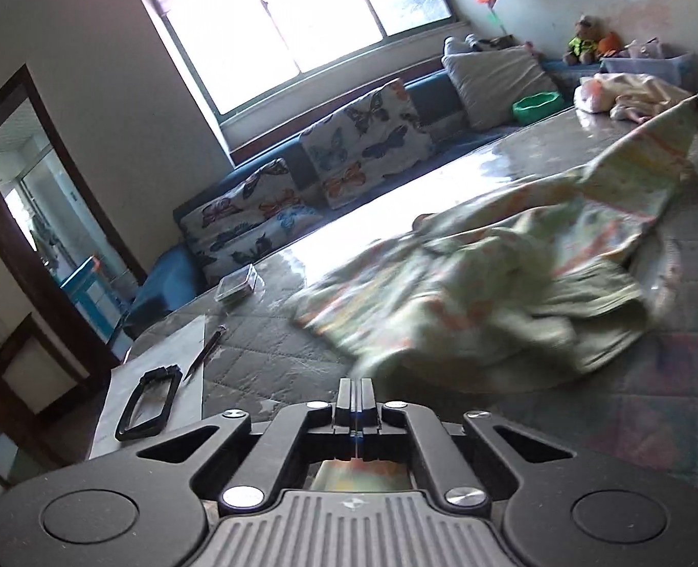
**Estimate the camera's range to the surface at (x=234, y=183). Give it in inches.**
73.1

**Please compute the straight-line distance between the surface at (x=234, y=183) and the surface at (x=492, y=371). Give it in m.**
1.849

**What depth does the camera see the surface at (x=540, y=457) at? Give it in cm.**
7.5

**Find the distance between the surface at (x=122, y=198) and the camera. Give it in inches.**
71.2

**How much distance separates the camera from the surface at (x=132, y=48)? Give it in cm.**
149.6

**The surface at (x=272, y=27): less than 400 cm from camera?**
yes

